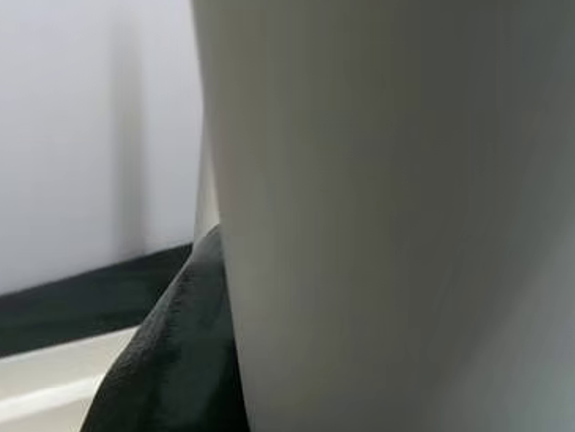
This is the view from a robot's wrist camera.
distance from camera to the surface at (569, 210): 0.054 meters.
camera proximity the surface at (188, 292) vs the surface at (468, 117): The surface at (468, 117).
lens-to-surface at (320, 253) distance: 0.059 meters.
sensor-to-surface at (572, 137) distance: 0.050 meters.
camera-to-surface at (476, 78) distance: 0.048 meters.
